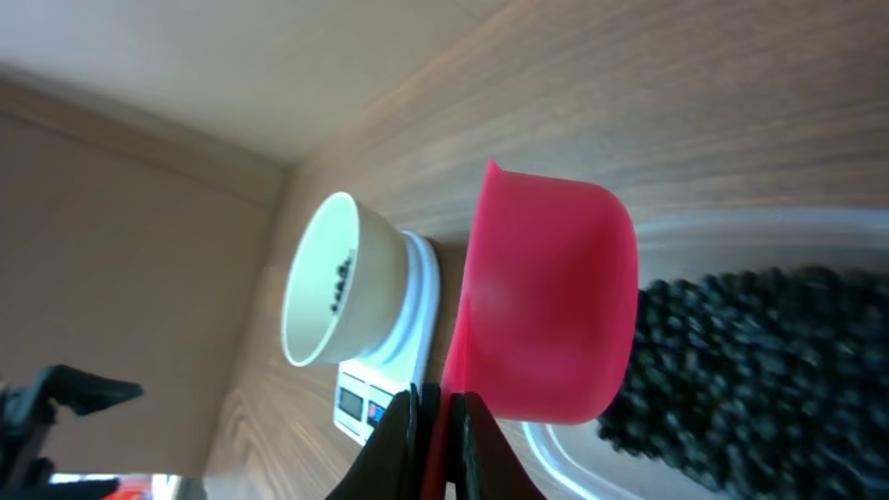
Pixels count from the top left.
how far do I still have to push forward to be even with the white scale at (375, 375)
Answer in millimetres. I'd say 282 mm.
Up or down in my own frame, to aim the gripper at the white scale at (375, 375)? Move the gripper down.
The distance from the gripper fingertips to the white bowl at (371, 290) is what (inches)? The white bowl at (371, 290) is 11.2 in away.
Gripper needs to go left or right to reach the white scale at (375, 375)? The white scale at (375, 375)? left.
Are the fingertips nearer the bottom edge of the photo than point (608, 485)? No.
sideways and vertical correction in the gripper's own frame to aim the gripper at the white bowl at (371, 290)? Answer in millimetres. Move the gripper 58 mm to the left and 115 mm down.
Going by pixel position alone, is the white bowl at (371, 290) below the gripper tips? No.
